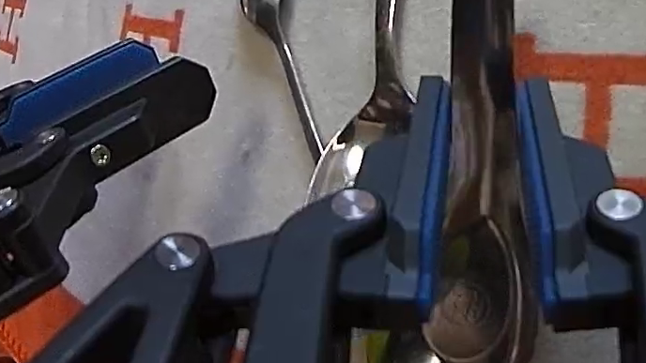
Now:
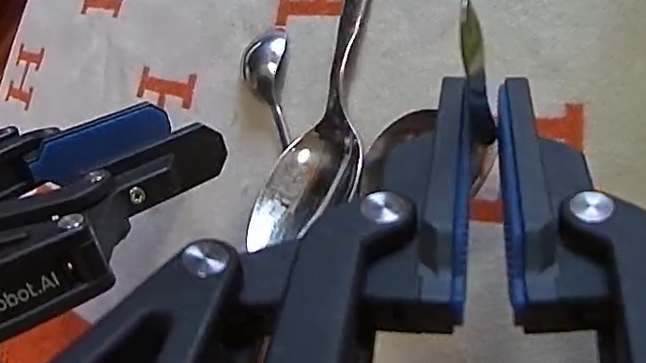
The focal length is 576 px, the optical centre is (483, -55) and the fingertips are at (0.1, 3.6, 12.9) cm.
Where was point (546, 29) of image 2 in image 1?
out of view
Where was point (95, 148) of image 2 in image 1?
[67, 101]
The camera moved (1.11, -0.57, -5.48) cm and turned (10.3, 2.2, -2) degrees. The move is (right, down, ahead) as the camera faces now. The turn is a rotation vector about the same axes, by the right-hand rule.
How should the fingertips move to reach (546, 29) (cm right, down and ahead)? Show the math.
In image 1: out of view, so can't triangulate
Estimated depth ≈ 19.4 cm
Right of the camera = (x - centre x) * depth / focal length = (546 - 483) * 19.4 / 576 = 2.1 cm
Down from the camera = (y - centre y) * depth / focal length = (29 - (-55)) * 19.4 / 576 = 2.8 cm
From the fingertips = (right, down, depth) - fingertips = (2.1, 2.8, 19.4) - (0.1, 3.6, 12.9) = (2.0, -0.8, 6.5) cm
Would the fingertips close on that exact spot? no
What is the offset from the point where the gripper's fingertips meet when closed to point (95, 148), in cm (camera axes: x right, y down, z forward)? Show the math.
In image 1: (67, 101)
Lens distortion: too large to triangulate
Estimated depth ≈ 16.3 cm
Right of the camera ≈ -13.9 cm
Down from the camera ≈ 7.3 cm
From the fingertips = (right, down, depth) - fingertips = (-13.9, 7.3, 16.3) - (0.1, 3.6, 12.9) = (-14.0, 3.7, 3.4) cm
Would the fingertips close on that exact spot? no
